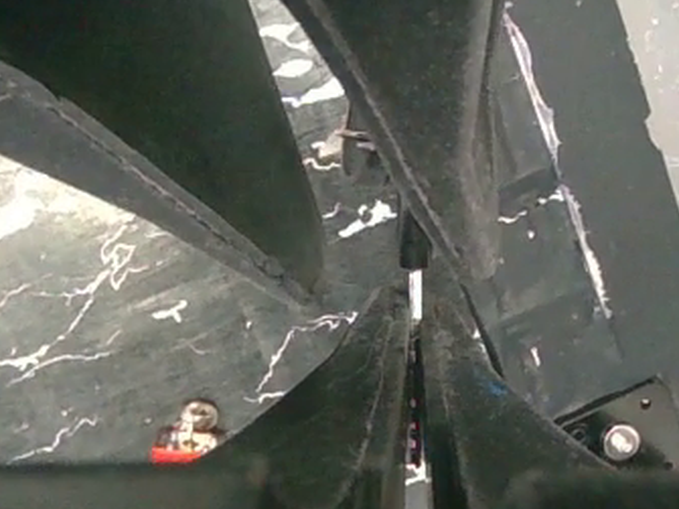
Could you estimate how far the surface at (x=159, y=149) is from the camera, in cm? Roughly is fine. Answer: 10 cm.
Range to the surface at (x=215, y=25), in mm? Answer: 118 mm.
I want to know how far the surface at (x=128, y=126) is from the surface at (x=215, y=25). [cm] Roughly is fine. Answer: 3 cm.
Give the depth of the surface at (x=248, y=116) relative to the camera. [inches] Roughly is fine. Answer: 5 in.
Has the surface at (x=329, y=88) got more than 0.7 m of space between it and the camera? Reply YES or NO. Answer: NO.
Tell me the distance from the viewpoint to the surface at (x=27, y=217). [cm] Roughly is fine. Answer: 41 cm.
